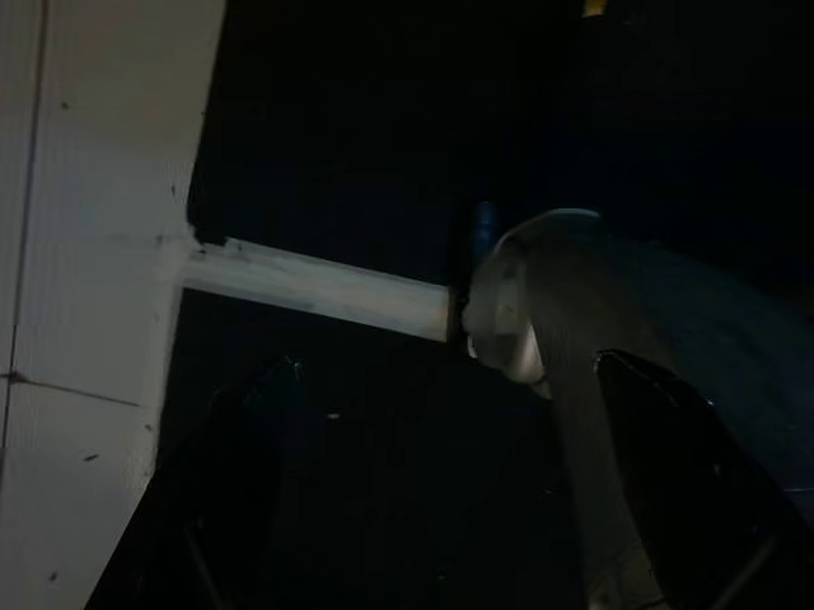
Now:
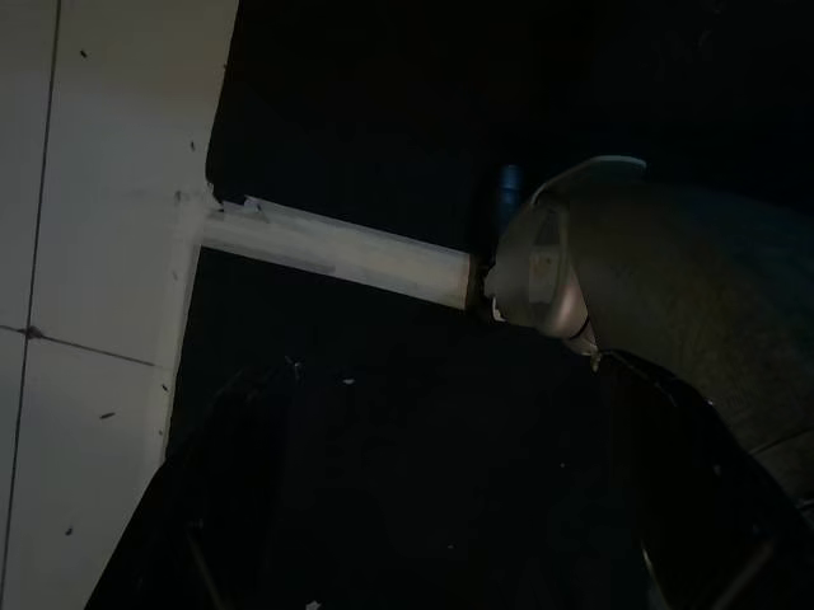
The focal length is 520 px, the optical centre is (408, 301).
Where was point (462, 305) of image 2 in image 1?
[443, 338]
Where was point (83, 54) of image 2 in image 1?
[65, 105]
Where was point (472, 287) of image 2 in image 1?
[452, 320]
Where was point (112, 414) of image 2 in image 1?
[96, 457]
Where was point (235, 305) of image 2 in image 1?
[218, 344]
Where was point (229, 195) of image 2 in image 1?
[210, 236]
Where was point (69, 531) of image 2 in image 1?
[53, 577]
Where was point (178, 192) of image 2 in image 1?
[160, 236]
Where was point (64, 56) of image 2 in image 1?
[46, 107]
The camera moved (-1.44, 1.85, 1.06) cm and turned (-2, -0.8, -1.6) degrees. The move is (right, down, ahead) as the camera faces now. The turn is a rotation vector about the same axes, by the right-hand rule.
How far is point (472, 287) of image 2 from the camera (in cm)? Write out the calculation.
Same point in image 1: (452, 320)
Lens distortion: small
Corrected for the turn = (452, 320) rotated by (2, 0.8, 1.6) degrees = (459, 303)
Disparity in y = 303 − 287 = 16 px
Pixels from centre = 303 − 301 = 2 px
Depth = (focal length × move down − pixels from centre × move ahead) ÷ disparity = (520 × 1.85 − 2 × 1.06) ÷ 16 = (962 − 2.12) ÷ 16 = 959.88 ÷ 16 = 60.0 cm
